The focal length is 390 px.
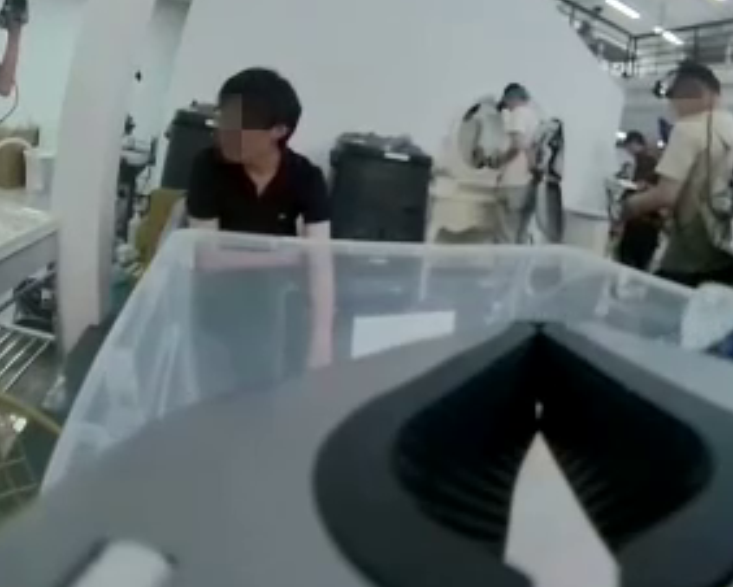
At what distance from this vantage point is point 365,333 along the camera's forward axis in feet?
1.926

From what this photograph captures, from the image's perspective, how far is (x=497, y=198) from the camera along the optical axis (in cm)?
288.4

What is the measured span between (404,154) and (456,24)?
1.457 metres

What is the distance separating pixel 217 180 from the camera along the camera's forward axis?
46.59 inches

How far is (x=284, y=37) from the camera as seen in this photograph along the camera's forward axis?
2333 mm

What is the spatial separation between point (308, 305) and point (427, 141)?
2.618 metres

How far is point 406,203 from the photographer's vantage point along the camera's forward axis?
2.224 meters

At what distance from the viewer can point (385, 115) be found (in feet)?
8.828

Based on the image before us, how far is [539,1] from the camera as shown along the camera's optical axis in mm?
2613

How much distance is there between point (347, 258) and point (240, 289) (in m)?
0.135

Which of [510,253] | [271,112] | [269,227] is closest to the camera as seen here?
[510,253]

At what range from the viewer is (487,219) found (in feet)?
9.618

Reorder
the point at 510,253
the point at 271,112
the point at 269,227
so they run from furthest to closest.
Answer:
the point at 269,227 → the point at 271,112 → the point at 510,253

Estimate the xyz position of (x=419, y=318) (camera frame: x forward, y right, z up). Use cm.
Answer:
(60.3, 7.5, -3.7)

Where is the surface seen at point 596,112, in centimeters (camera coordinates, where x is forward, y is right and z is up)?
(322.8, 228.0, 174.8)

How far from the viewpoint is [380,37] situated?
2.464 metres

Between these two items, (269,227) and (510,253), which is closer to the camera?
(510,253)

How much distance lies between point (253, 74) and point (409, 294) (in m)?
0.848

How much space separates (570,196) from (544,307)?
11.140ft

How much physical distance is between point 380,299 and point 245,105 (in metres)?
0.782

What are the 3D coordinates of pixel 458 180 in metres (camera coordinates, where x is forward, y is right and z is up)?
(2.997, 0.694, 0.866)
